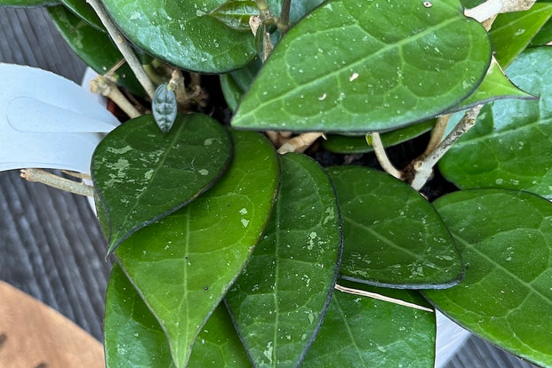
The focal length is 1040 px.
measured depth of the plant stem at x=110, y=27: 32.3 centimeters
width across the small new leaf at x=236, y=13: 0.9 centimeters
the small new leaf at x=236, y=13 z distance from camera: 30.3 centimeters
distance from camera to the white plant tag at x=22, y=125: 34.2 centimeters
